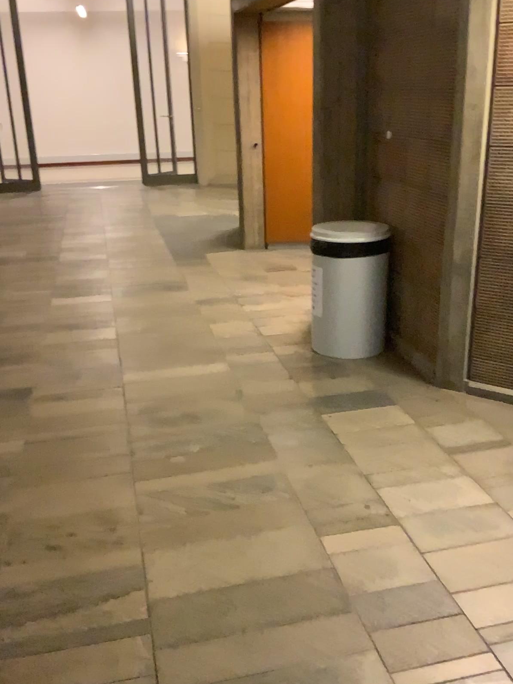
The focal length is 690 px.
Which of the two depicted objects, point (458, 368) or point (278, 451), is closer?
point (278, 451)

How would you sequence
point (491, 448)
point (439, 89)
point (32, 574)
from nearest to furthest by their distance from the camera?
point (32, 574) → point (491, 448) → point (439, 89)

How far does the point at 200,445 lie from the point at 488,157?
1821mm

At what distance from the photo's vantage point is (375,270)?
12.7 feet

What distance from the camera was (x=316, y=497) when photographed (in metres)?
2.65

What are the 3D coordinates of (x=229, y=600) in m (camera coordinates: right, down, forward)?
(-0.08, 0.79, 2.12)

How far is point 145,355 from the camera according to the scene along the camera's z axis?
4099mm

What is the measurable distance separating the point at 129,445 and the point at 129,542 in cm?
72

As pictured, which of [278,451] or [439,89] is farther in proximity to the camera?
[439,89]

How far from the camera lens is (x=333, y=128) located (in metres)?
4.05

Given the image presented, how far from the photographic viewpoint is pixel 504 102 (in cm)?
297

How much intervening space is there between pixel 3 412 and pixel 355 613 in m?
2.09

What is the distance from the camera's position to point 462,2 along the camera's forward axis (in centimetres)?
298

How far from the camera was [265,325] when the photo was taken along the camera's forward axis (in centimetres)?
451

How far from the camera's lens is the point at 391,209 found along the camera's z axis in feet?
13.1

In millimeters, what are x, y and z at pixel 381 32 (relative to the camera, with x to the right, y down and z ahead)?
(706, -1751, 3857)

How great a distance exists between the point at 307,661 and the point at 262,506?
764 millimetres

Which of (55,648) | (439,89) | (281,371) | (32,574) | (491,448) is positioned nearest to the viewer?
(55,648)

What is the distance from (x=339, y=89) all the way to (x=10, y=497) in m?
2.82

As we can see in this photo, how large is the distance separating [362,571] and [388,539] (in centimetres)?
20

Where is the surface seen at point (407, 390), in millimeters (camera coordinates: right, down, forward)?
(776, 249, 3540)

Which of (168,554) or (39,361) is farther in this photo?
(39,361)

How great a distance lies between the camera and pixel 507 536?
7.80ft
